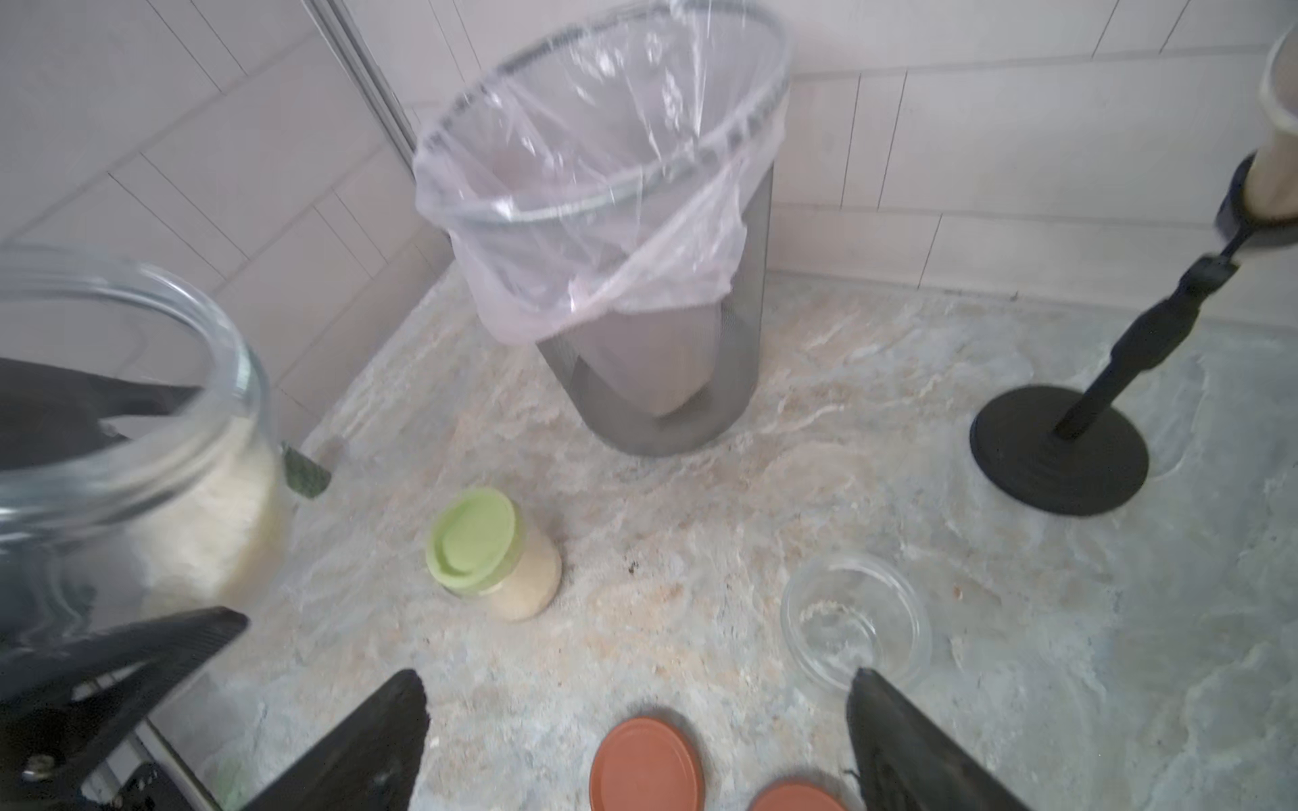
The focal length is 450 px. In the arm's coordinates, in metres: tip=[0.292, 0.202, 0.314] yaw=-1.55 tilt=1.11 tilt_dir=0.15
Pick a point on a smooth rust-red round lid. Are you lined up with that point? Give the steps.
Smooth rust-red round lid: pixel (646, 772)
Going straight down, the gripper lands at: (733, 762)
Gap right in the image ≈ -0.063 m
Gap up in the image ≈ -0.007 m
Image right, in the arm's axes = (cos(yaw), sin(yaw)) = (cos(-1.55), sin(-1.55)) = (0.021, -1.000)
Image up, in the arm's axes = (-sin(yaw), cos(yaw)) = (1.000, 0.021)
Move = gap right × image right + gap up × image up = -0.063 × (0.021, -1.000) + (-0.007) × (1.000, 0.021) = (-0.008, 0.063) m
Target = tip + move = (0.292, 0.202) + (-0.008, 0.063) = (0.284, 0.265) m
Length of the move = √((-0.008)² + 0.063²) = 0.064 m
Lined up (within 0.02 m)? 0.064 ≥ 0.02, so no
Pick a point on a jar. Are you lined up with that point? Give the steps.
Jar: pixel (493, 559)
Going straight down, the gripper lands at: (733, 762)
Gap right in the image ≈ -0.157 m
Gap up in the image ≈ 0.114 m
Image right, in the arm's axes = (cos(yaw), sin(yaw)) = (cos(-1.55), sin(-1.55)) = (0.021, -1.000)
Image up, in the arm's axes = (-sin(yaw), cos(yaw)) = (1.000, 0.021)
Move = gap right × image right + gap up × image up = -0.157 × (0.021, -1.000) + 0.114 × (1.000, 0.021) = (0.111, 0.159) m
Target = tip + move = (0.292, 0.202) + (0.111, 0.159) = (0.403, 0.361) m
Length of the move = √(0.111² + 0.159²) = 0.194 m
Lined up (within 0.02 m)? 0.194 ≥ 0.02, so no
